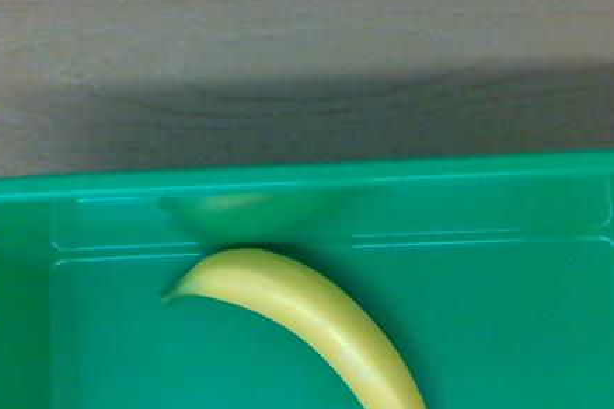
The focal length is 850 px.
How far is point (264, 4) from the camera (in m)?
0.530
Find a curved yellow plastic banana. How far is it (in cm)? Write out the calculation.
Position in the image: (257, 279)
Opposite edges: (201, 261), (425, 408)
Size in the image = √((425 - 201)² + (408 - 261)²) = 268 px
Actual size ≈ 15.5 cm
Distance = focal length · actual size / size in the image = 850 · 15.5 / 268 = 49.2 cm
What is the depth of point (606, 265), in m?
0.516
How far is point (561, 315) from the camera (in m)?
0.516
